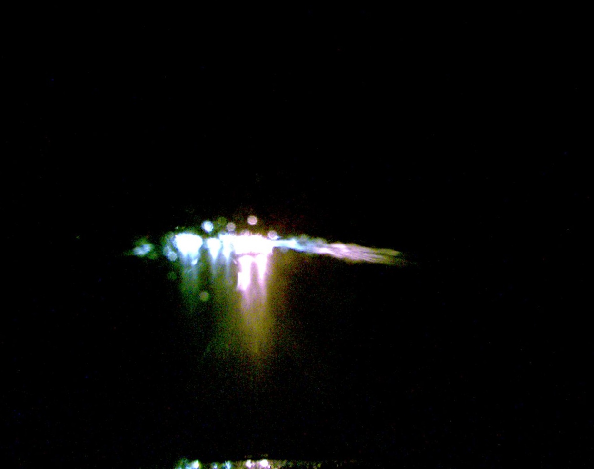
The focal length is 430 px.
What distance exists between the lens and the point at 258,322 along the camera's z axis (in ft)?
26.9

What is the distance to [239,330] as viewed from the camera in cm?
762

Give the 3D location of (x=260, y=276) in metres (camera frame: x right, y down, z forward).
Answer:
(-1.43, 1.65, 17.06)

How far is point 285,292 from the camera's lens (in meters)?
12.4

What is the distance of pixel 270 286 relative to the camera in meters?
13.6

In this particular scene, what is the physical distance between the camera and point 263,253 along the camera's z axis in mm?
34103

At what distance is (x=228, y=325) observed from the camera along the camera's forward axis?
8048mm

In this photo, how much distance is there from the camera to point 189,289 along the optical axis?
1339 centimetres

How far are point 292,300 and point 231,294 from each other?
7.33 feet

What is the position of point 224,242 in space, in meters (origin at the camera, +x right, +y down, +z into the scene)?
(-9.24, 0.99, 54.95)

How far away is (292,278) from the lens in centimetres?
1623

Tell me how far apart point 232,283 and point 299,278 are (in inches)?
97.8

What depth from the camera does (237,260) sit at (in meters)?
26.4

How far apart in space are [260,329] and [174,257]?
27582 mm

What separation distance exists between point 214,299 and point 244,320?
293 centimetres

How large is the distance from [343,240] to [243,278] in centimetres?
2474

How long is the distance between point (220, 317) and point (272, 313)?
1.11 metres

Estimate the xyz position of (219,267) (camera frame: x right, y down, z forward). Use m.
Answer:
(-4.04, 1.70, 22.24)
